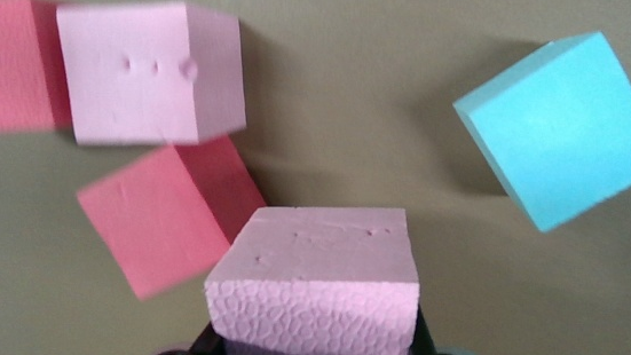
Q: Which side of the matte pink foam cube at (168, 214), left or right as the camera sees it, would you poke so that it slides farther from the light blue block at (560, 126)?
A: right
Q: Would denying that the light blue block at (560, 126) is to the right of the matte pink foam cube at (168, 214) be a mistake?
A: yes
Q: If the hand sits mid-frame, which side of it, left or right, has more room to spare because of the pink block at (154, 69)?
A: right
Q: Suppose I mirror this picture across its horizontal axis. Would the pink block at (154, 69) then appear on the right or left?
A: left
